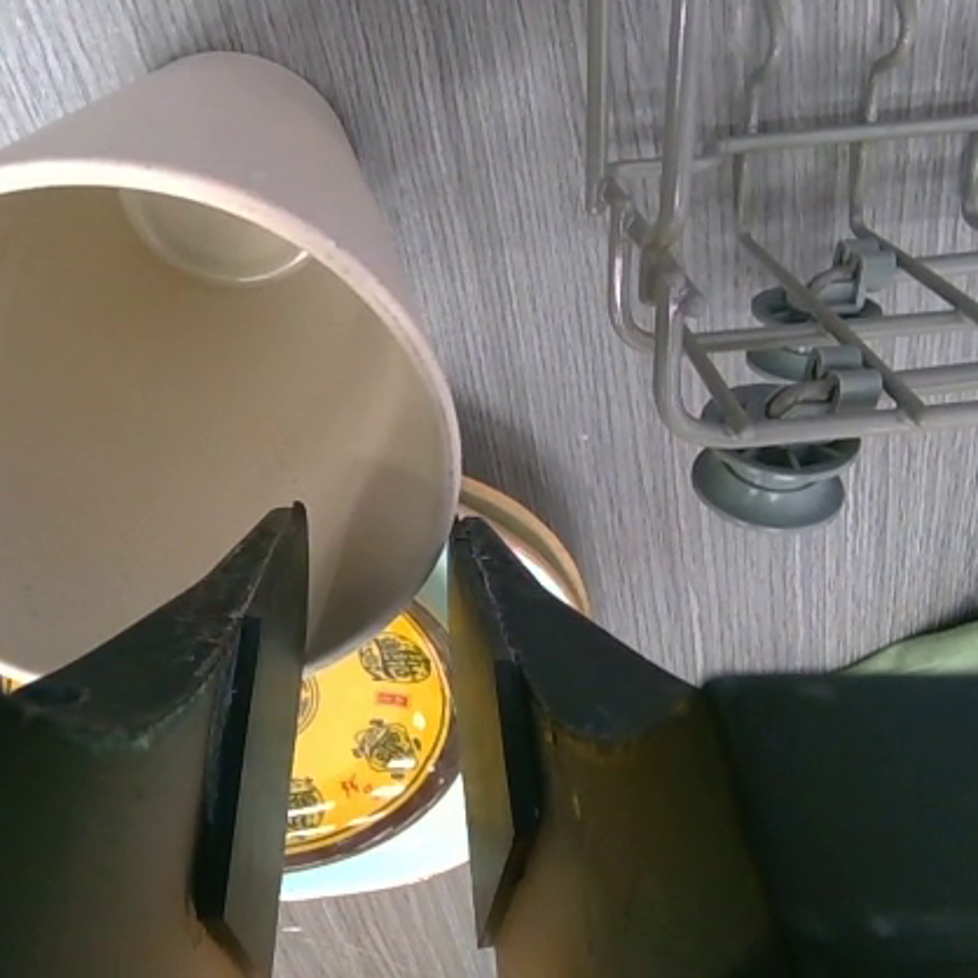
**If the gripper pushed the beige cup at (x=134, y=335) sideways away from itself, which way would the beige cup at (x=134, y=335) slide, right or left, from the camera's view?**
left

**Scanning the photo from its right edge to its left, does the centre come before or after the rack at (x=824, y=335)?**
after

**Would the beige cup at (x=134, y=335) be on the right or left hand side of a person facing the camera head-on?**
right

